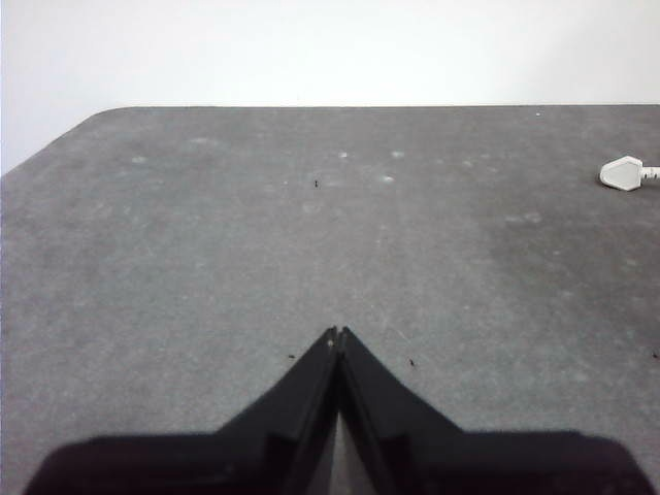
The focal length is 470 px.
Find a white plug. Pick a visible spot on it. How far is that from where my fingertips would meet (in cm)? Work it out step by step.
Where the fingertips would meet: pixel (337, 342), depth ≈ 13.3 cm
White plug: pixel (624, 173), depth ≈ 46.1 cm
Ahead = object depth - fingertip depth = 46.1 - 13.3 = 32.8 cm
Right of the fingertips ≈ 28.1 cm
Down from the fingertips ≈ -10.0 cm
Total distance = √(ahead² + right² + down²) = √(32.8² + 28.1² + (-10.0)²) = 44.3 cm
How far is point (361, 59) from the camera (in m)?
0.67
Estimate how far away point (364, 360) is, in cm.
11.0
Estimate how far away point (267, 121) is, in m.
0.65
